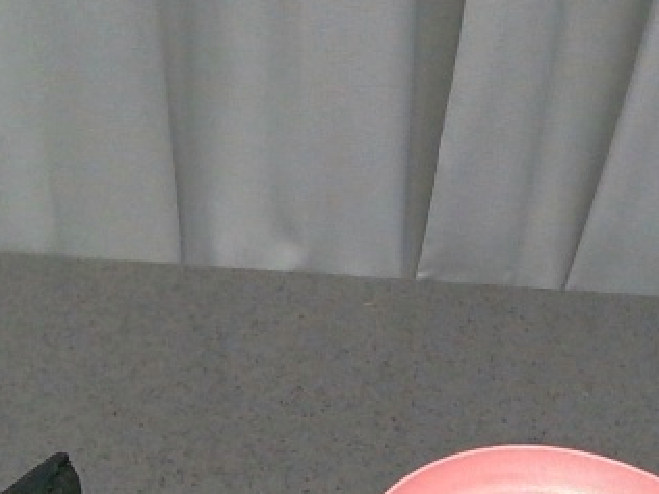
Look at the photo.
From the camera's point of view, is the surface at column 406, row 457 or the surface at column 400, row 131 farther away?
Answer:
Probably the surface at column 400, row 131.
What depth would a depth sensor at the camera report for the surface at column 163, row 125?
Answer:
The camera is 26.4 inches from the surface at column 163, row 125.
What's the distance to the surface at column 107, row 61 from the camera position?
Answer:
The surface at column 107, row 61 sits about 25.5 inches away.
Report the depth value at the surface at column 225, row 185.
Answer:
Close to 27.4 inches.
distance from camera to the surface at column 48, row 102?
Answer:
It's about 26.3 inches away.
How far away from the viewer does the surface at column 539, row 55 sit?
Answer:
The surface at column 539, row 55 sits about 24.3 inches away.
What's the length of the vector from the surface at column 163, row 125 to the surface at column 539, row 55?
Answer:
About 11.5 inches.
